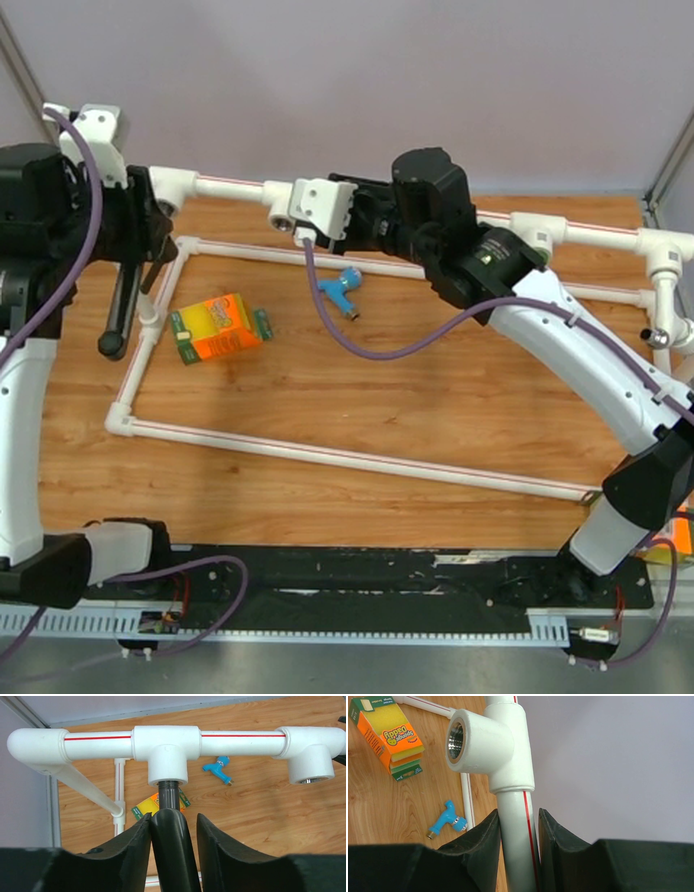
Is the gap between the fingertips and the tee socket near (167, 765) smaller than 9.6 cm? yes
